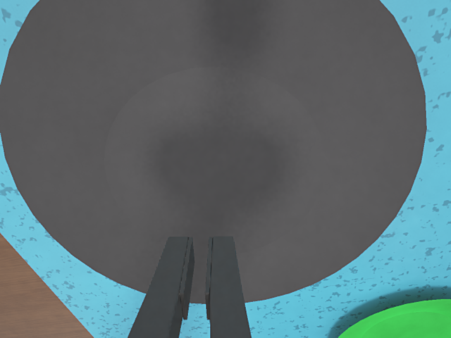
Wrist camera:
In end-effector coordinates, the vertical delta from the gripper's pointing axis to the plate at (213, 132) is 0.8 in up.
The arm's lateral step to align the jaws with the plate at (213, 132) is 0.1 in right.
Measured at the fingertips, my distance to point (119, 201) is 4.3 in.
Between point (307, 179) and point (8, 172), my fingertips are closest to point (307, 179).
